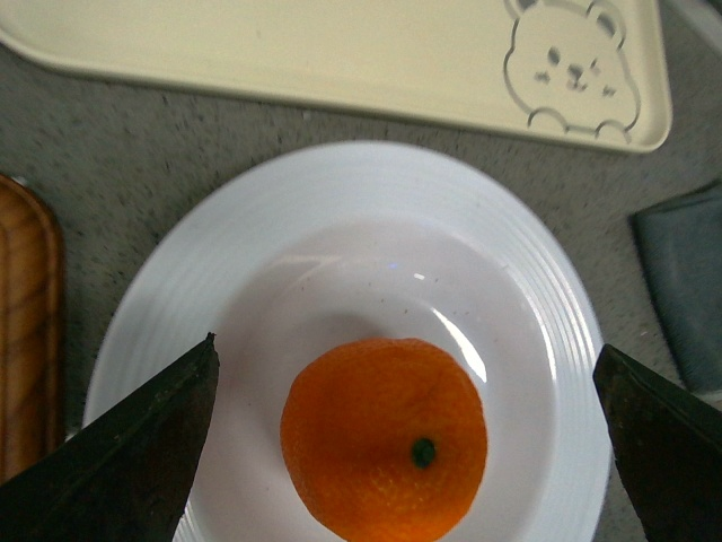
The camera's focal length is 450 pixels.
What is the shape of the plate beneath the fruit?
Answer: The plate is round.
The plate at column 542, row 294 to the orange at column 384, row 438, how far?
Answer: 116 mm
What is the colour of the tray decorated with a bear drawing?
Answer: Cream or pale yellow
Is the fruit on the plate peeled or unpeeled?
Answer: The fruit is unpeeled.
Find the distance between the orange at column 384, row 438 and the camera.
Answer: 129 mm
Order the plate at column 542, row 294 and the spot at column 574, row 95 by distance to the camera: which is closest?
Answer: the plate at column 542, row 294
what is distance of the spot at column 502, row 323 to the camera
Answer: 207 mm
